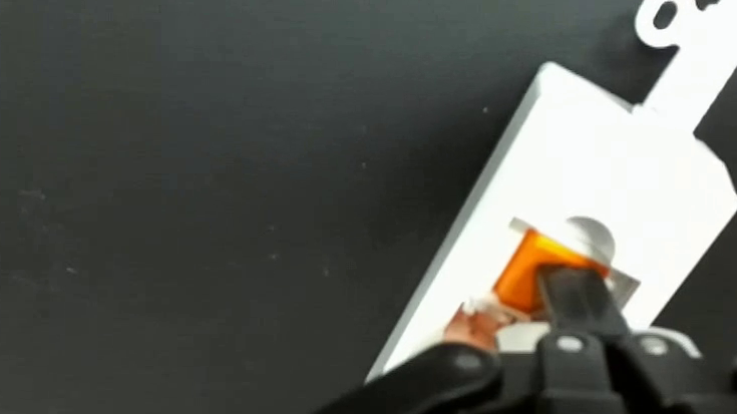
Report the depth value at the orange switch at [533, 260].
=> 16.5 cm.
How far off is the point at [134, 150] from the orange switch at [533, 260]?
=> 12.4 cm.
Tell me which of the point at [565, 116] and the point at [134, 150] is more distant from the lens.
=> The point at [134, 150].
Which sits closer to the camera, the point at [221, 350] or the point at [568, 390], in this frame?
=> The point at [568, 390].
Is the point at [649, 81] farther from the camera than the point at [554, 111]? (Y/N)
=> Y.
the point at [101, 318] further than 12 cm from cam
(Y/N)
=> Y.
